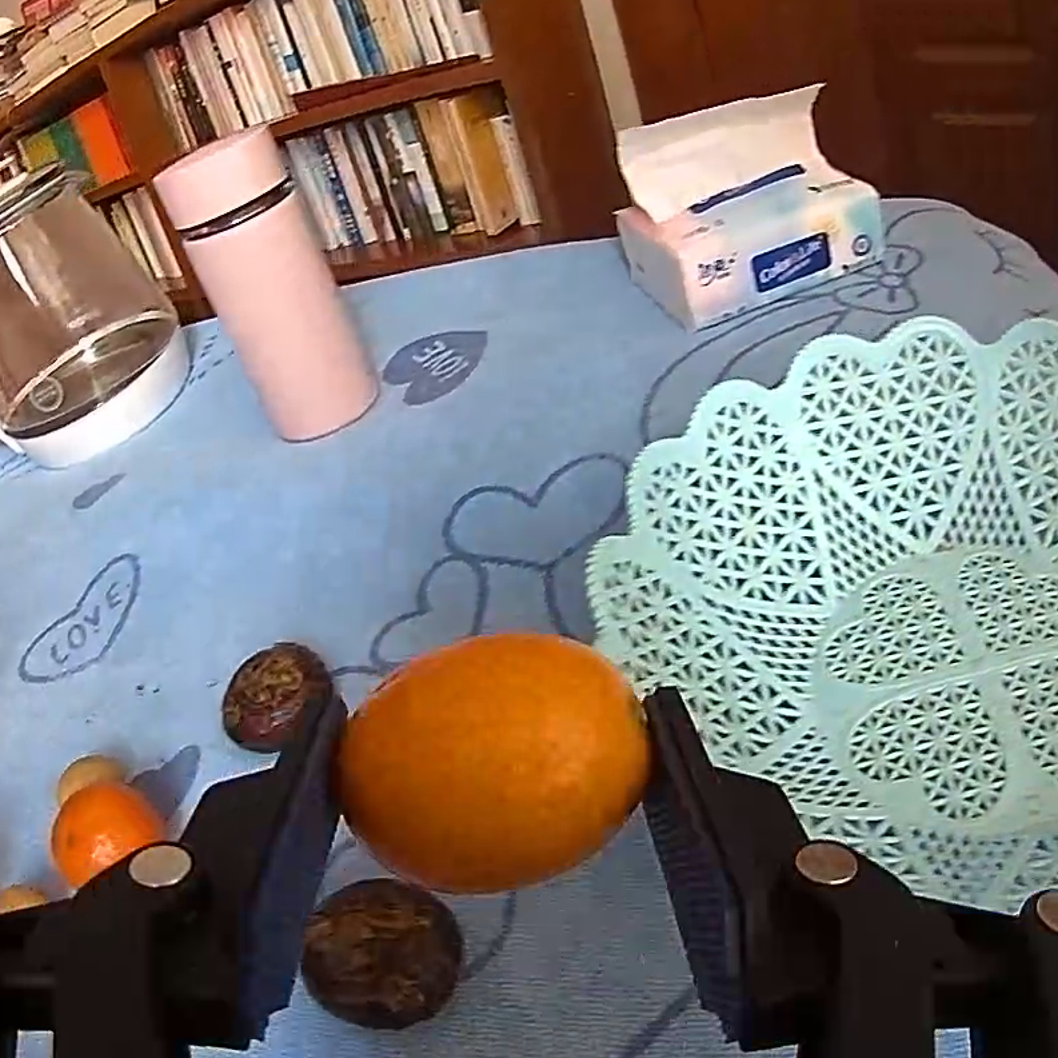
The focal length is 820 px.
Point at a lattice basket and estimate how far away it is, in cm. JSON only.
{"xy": [1025, 615], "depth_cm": 20.8}
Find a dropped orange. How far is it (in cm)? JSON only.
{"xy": [491, 765], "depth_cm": 9.4}
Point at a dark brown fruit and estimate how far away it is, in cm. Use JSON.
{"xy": [268, 693], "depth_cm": 26.1}
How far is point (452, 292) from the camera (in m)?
0.530
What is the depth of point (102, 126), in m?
1.486
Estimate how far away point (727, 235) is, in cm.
38.3
